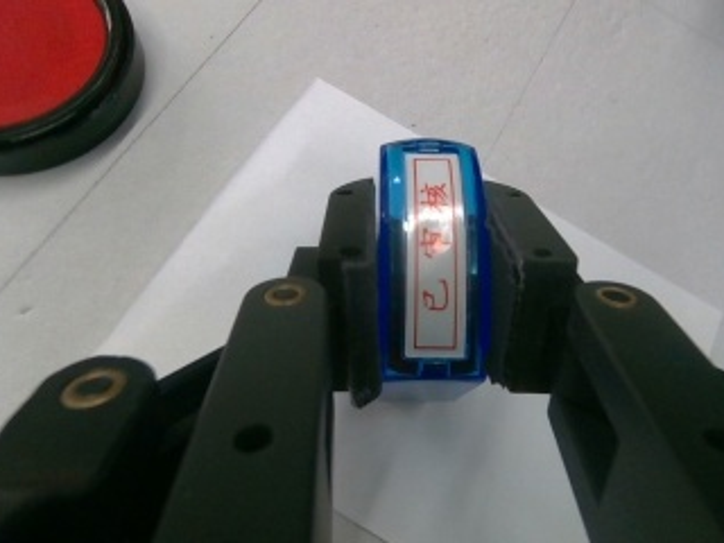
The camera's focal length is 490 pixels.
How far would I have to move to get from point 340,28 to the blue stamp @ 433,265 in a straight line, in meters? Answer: The distance is about 0.108 m.
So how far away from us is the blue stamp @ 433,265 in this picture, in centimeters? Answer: Close to 9.6 cm.
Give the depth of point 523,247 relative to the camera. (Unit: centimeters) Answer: Approximately 8.3 cm.
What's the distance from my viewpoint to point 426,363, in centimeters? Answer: About 9.8 cm.
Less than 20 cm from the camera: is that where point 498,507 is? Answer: Yep.
